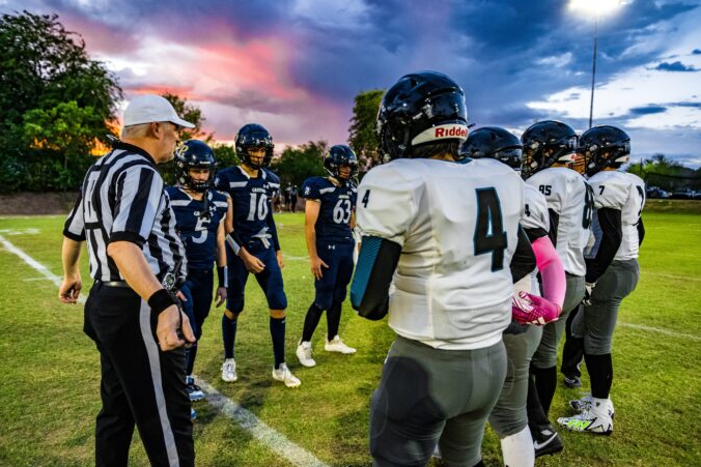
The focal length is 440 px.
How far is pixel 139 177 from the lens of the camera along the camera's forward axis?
217 centimetres

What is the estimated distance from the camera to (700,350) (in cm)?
547

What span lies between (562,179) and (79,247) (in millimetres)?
3310

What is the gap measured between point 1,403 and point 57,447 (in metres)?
1.09

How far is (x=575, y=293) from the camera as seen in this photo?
3.38 m

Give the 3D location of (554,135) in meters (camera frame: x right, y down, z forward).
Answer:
(1.58, -0.76, 3.45)

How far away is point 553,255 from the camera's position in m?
2.60

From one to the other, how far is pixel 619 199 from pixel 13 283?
9.75 meters

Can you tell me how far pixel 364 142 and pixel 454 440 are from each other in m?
49.1

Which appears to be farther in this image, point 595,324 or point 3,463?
point 595,324

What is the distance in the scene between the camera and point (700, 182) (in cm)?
4701

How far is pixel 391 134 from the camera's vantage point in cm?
202

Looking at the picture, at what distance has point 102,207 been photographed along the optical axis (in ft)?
7.28

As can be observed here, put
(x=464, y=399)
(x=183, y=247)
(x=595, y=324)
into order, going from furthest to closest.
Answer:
1. (x=595, y=324)
2. (x=183, y=247)
3. (x=464, y=399)

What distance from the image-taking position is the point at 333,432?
3.51 metres

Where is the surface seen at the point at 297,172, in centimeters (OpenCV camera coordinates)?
(-649, -743, 5386)

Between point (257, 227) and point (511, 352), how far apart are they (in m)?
2.99

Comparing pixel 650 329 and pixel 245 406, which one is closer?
pixel 245 406

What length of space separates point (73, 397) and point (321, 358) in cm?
248

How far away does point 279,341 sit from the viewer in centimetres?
451

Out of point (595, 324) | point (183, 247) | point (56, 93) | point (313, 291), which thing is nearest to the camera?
point (183, 247)

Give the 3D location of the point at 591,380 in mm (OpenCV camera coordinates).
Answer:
(2021, 1235, 3737)

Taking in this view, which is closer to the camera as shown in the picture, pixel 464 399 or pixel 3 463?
pixel 464 399
